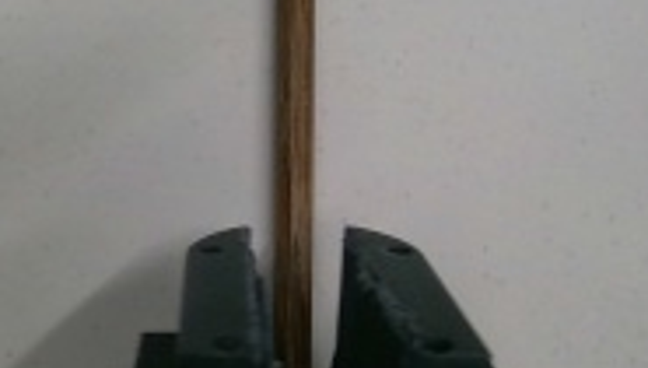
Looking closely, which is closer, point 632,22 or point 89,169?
point 89,169

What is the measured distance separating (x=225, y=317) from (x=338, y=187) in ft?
0.185

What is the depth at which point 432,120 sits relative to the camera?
0.141 meters

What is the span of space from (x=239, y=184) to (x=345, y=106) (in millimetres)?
25

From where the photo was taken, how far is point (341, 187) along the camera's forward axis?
0.131 metres

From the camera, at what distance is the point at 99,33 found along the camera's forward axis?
0.429ft

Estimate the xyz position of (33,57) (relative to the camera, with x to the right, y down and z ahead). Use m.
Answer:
(-0.049, -0.021, 0.126)

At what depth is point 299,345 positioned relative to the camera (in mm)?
101

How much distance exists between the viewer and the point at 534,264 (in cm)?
13.6

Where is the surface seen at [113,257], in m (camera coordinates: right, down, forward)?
(-0.033, 0.012, 0.116)

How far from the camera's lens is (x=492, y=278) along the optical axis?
0.434 ft

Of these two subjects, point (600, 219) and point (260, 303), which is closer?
point (260, 303)

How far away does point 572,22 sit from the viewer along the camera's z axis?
159 millimetres

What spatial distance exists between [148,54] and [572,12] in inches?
3.32

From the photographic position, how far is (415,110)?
0.141 m

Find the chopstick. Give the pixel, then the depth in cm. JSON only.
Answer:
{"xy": [295, 89], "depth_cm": 13.3}

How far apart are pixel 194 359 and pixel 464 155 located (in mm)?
81

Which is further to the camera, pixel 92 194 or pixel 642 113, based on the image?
pixel 642 113
